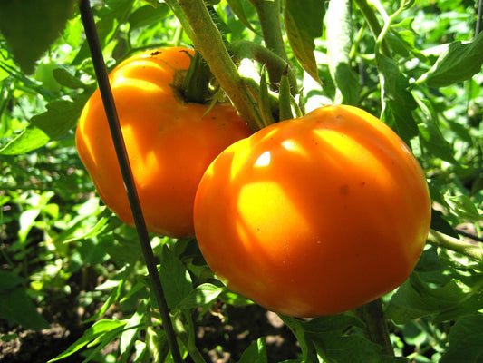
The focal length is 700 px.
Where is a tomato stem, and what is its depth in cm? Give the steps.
Position in the image: (266, 61)
Opposite edges: (234, 42), (296, 83)
Apparent size = √((296 - 234)² + (83 - 42)²) = 74 px
Physical size ≈ 3.3 cm
Depth = focal length × physical size / apparent size = 700 × 3.3 / 74 = 31.2 cm
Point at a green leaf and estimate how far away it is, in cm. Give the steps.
Position in the image: (425, 299)
Opposite edges: (388, 306), (478, 296)
Apparent size = √((478 - 388)² + (306 - 296)²) = 91 px
Physical size ≈ 4.1 cm
Depth = focal length × physical size / apparent size = 700 × 4.1 / 91 = 31.5 cm
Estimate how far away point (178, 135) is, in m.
0.297
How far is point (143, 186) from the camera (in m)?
0.295
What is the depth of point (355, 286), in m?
0.259
